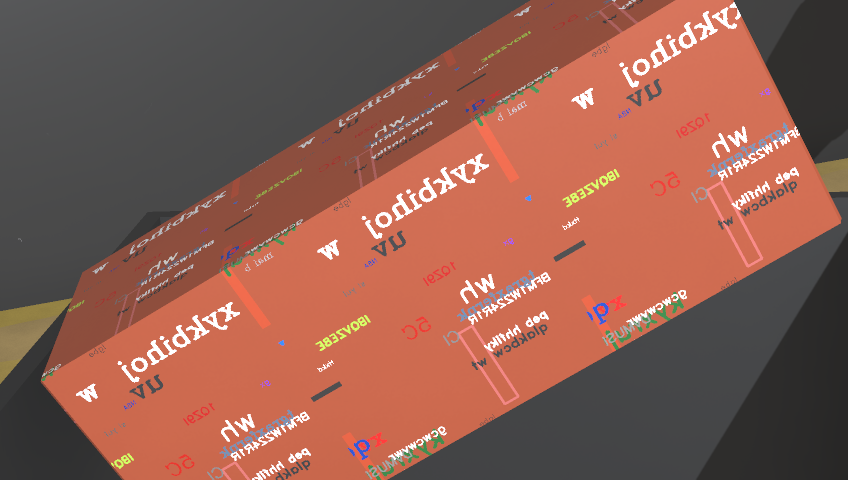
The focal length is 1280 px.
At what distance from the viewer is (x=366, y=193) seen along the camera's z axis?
0.310 metres

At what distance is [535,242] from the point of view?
319mm

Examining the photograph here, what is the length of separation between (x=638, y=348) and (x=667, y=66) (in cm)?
17.8

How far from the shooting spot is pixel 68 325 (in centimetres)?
34.5

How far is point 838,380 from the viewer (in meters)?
0.460

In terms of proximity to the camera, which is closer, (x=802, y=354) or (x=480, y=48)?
(x=480, y=48)

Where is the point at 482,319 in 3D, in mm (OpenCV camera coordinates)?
(15, 20, 325)

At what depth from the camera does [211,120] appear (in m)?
0.840

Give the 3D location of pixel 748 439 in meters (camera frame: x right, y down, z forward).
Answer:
(0.120, 0.073, 0.471)

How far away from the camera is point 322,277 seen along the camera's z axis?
1.039 ft

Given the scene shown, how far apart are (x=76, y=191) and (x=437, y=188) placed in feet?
1.844

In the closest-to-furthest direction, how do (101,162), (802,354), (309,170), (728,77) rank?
(728,77), (309,170), (802,354), (101,162)

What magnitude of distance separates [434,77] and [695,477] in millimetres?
208

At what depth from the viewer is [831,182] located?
975 mm

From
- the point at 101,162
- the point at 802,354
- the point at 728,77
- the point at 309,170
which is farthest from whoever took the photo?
the point at 101,162

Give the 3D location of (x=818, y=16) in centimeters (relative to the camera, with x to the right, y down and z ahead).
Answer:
(30.1, -17.1, 97.7)

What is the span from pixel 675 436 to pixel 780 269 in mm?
75

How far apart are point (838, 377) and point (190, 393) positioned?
0.248m

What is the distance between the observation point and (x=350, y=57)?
860 mm

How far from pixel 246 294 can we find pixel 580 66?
0.099m

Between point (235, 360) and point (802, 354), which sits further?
point (802, 354)

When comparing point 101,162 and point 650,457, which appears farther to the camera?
point 101,162

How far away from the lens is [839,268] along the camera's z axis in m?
0.445
